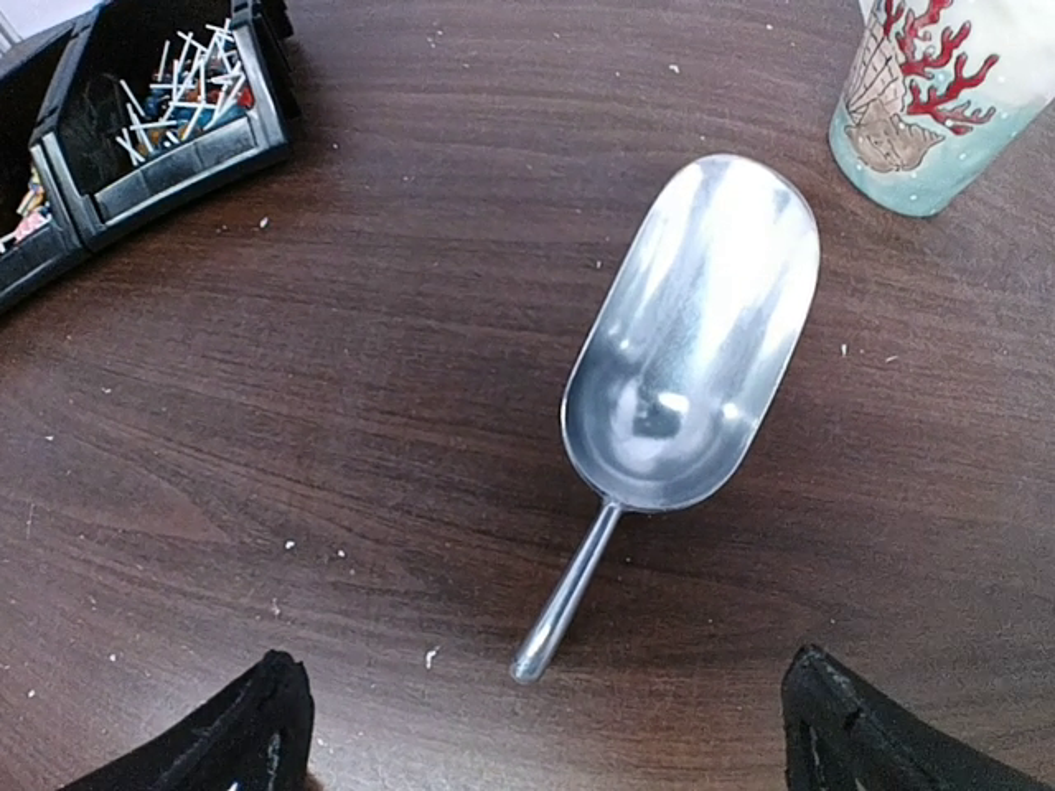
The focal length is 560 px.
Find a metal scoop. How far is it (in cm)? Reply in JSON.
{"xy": [693, 330], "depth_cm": 16.8}
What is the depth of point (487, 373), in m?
0.208
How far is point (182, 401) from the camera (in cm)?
21.1
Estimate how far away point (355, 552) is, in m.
0.188
